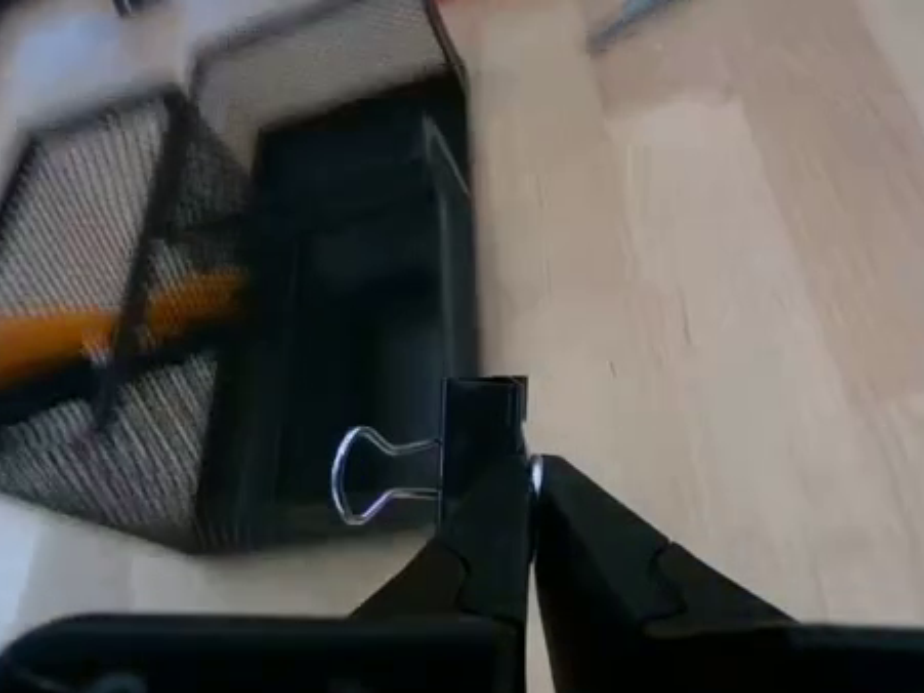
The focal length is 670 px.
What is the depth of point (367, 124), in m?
0.293
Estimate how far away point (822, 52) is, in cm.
23.4
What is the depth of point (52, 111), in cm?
40.8
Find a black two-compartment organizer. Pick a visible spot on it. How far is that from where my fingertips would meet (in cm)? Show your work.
Where the fingertips would meet: at (526, 491), depth ≈ 11.0 cm
Black two-compartment organizer: at (279, 175), depth ≈ 29.8 cm
Forward = object depth − fingertip depth = 29.8 − 11.0 = 18.8 cm
Right of the fingertips ≈ -9.3 cm
Down from the fingertips ≈ -10.9 cm
Total distance = √(forward² + right² + down²) = √(18.8² + (-9.3)² + (-10.9)²) = 23.6 cm
